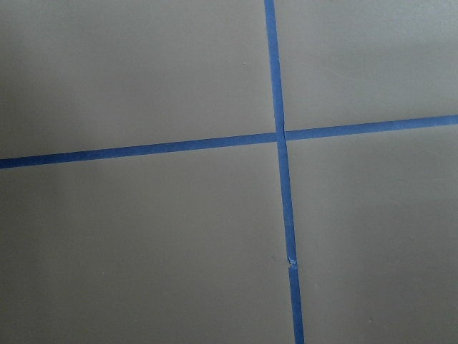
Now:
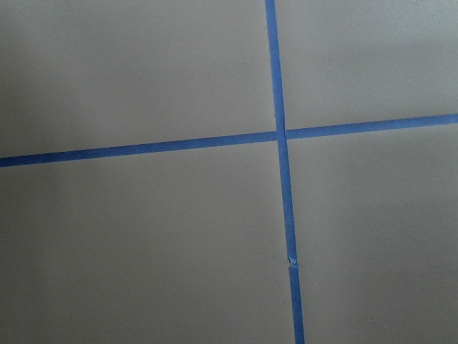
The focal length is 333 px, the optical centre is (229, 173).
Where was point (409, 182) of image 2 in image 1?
[409, 183]
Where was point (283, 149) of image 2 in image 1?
[282, 150]
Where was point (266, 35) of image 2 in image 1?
[266, 36]
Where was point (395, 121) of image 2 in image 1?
[394, 122]
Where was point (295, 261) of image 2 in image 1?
[294, 262]
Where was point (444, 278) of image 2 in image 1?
[443, 279]
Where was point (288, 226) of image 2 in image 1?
[287, 227]
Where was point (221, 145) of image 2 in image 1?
[221, 146]
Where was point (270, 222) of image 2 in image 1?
[270, 223]
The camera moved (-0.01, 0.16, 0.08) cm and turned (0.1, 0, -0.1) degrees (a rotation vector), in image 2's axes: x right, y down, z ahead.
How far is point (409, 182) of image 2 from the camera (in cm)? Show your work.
Match in image 1: (409, 183)
Lens distortion: small
Corrected for the turn = (409, 183) rotated by (-0.1, 0, 0.1) degrees = (409, 184)
Shift in y = 184 − 182 = 2 px, too small to triangulate
Depth ≈ 34.7 cm
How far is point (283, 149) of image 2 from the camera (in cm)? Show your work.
Match in image 1: (282, 150)
Lens distortion: small
Corrected for the turn = (282, 150) rotated by (-0.1, 0, 0.1) degrees = (282, 151)
Shift in y = 151 − 149 = 2 px, too small to triangulate
Depth ≈ 34.9 cm
